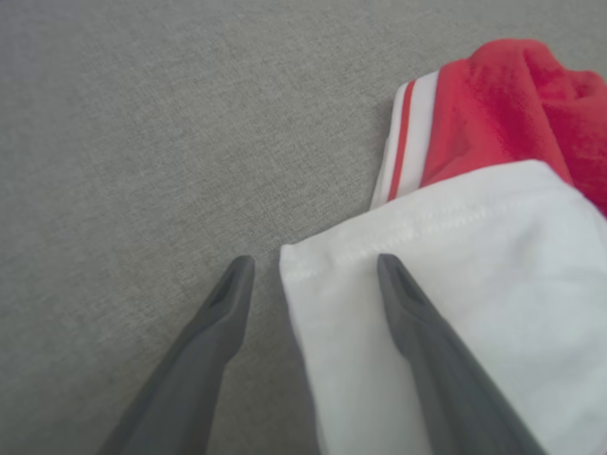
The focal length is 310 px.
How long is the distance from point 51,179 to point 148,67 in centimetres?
6.1

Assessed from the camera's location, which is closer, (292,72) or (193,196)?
(193,196)

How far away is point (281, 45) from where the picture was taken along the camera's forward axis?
15.8 cm

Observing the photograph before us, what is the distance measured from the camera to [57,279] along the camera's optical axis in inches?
3.91

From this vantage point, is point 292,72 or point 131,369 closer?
point 131,369

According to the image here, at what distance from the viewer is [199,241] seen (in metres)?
0.114

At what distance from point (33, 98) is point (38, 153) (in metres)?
0.025

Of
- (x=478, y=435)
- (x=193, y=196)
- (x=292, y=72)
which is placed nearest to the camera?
(x=478, y=435)

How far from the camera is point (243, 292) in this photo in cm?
8.8

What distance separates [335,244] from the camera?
0.109 m

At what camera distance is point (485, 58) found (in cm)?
13.3

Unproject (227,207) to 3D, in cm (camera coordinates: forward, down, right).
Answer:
(12.1, -0.8, -2.9)

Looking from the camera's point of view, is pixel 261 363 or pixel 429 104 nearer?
pixel 261 363

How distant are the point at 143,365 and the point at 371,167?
11.8 cm

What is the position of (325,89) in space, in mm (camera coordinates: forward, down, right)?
(154, -68, 11)

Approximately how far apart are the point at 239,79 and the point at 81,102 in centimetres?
6.3

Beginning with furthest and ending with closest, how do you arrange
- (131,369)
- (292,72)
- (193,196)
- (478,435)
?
(292,72), (193,196), (131,369), (478,435)

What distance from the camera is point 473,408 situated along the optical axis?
54 millimetres

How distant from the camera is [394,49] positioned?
16.9cm

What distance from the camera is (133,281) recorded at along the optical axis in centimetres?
10.5

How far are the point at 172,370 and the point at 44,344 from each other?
5.9 cm

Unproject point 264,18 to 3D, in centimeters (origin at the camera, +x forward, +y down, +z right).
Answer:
(16.4, -10.9, -2.0)

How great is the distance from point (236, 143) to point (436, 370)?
0.110m
